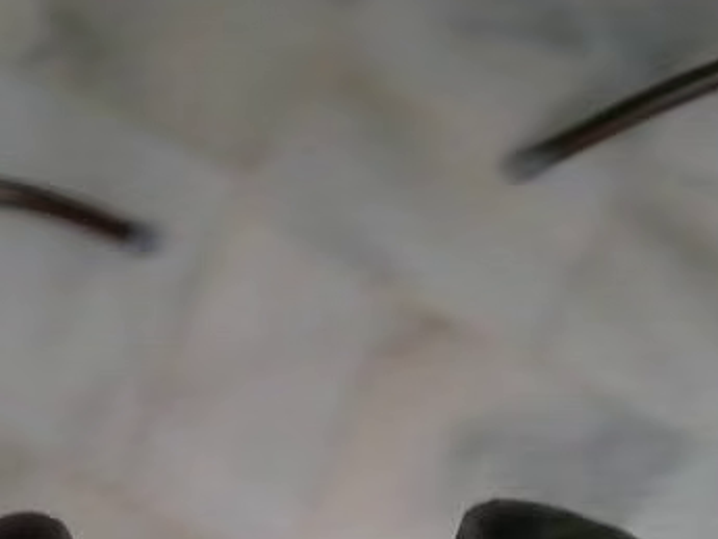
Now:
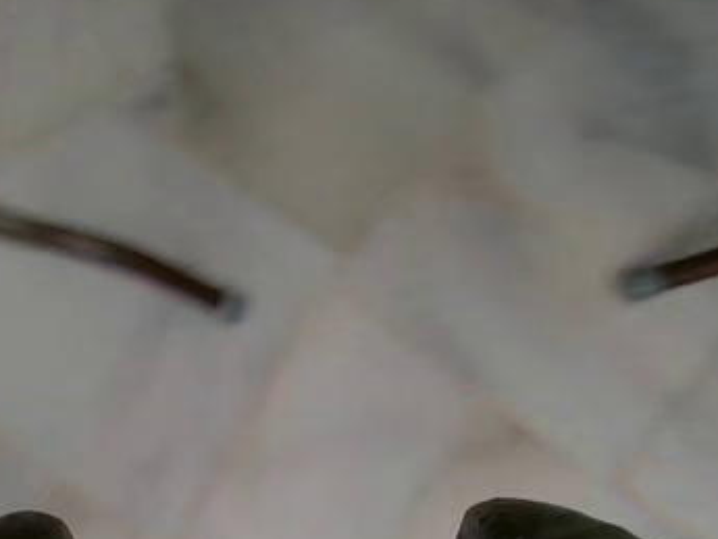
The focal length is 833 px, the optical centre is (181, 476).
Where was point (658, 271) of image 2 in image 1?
[544, 148]
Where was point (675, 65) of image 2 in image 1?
out of view
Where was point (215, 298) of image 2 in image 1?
[125, 233]
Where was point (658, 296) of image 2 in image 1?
[547, 172]
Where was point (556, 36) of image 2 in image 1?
out of view
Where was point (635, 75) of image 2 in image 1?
out of view
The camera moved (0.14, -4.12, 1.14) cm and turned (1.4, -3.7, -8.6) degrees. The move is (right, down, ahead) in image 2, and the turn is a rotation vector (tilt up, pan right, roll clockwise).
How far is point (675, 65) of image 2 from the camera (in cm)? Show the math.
Match in image 1: out of view, so can't triangulate
Depth ≈ 86.2 cm
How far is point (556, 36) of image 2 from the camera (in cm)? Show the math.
Match in image 1: out of view, so can't triangulate
Depth ≈ 86.5 cm
